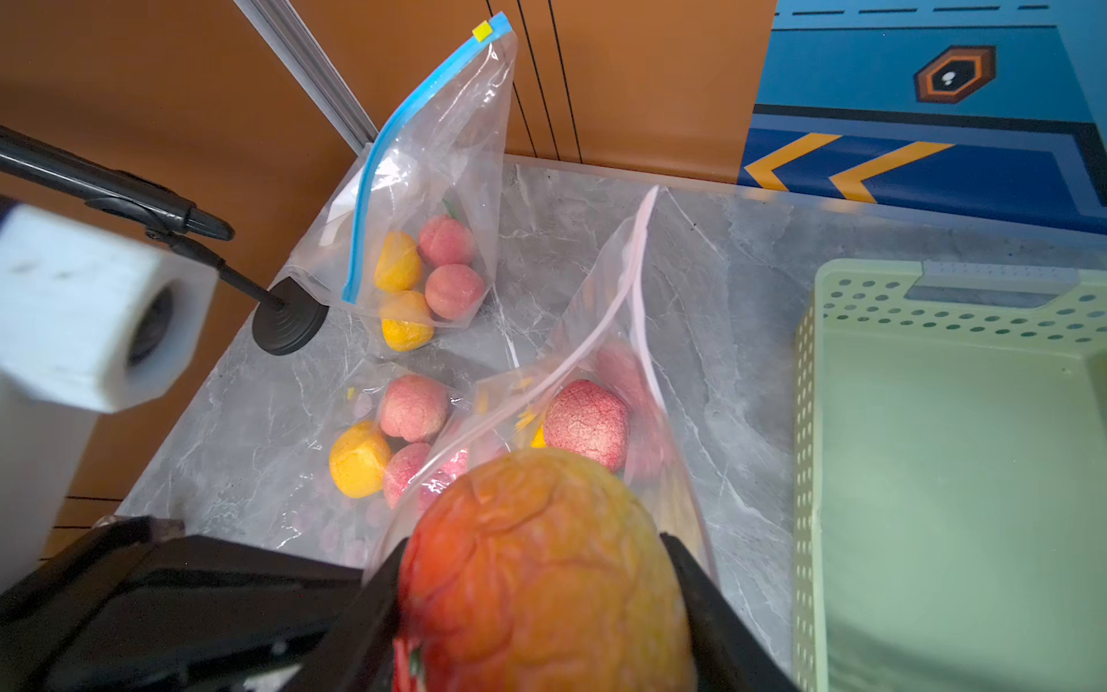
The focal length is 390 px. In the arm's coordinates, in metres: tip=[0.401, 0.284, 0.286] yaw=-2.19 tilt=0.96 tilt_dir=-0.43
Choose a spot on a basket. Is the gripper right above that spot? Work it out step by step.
Basket: at (959, 480)
Spot straight below the gripper: (543, 559)
Error right in the picture ≈ 0.244 m
Error up in the picture ≈ 0.047 m
Picture right, in the arm's axes = (cos(yaw), sin(yaw)) = (cos(-2.19), sin(-2.19)) = (-0.580, -0.814)
Picture up, in the arm's axes = (-sin(yaw), cos(yaw)) = (0.814, -0.580)
Move = error right * picture right + error up * picture up = 0.244 * (-0.580, -0.814) + 0.047 * (0.814, -0.580) = (-0.103, -0.226) m
Goal = tip + move = (0.401, 0.284) + (-0.103, -0.226) = (0.298, 0.058) m
Length of the move = sqrt((-0.103)^2 + (-0.226)^2) = 0.248 m
Lined up (within 0.02 m)? 0.248 >= 0.02, so no
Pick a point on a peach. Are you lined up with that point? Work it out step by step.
Peach: at (538, 557)
Spot straight below the gripper: (543, 559)
Error right in the picture ≈ 0.008 m
Error up in the picture ≈ 0.001 m
Picture right, in the arm's axes = (cos(yaw), sin(yaw)) = (cos(-2.19), sin(-2.19)) = (-0.580, -0.814)
Picture up, in the arm's axes = (-sin(yaw), cos(yaw)) = (0.814, -0.580)
Move = error right * picture right + error up * picture up = 0.008 * (-0.580, -0.814) + 0.001 * (0.814, -0.580) = (-0.004, -0.007) m
Goal = tip + move = (0.401, 0.284) + (-0.004, -0.007) = (0.397, 0.277) m
Length of the move = sqrt((-0.004)^2 + (-0.007)^2) = 0.008 m
Lined up (within 0.02 m)? 0.008 < 0.02, so yes
